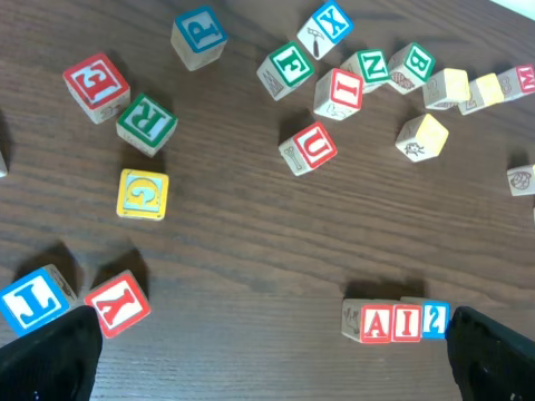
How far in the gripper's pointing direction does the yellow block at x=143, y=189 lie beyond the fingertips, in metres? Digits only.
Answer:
0.14
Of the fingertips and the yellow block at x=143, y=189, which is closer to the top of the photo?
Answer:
the yellow block at x=143, y=189
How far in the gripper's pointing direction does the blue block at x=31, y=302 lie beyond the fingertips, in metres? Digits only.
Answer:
0.09
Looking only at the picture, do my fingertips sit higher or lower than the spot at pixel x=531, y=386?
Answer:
higher
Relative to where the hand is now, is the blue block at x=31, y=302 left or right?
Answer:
left
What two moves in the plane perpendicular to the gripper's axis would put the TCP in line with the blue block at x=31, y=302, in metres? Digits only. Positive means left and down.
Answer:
(0.14, 0.07)
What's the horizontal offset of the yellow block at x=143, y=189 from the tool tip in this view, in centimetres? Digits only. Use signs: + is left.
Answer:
8
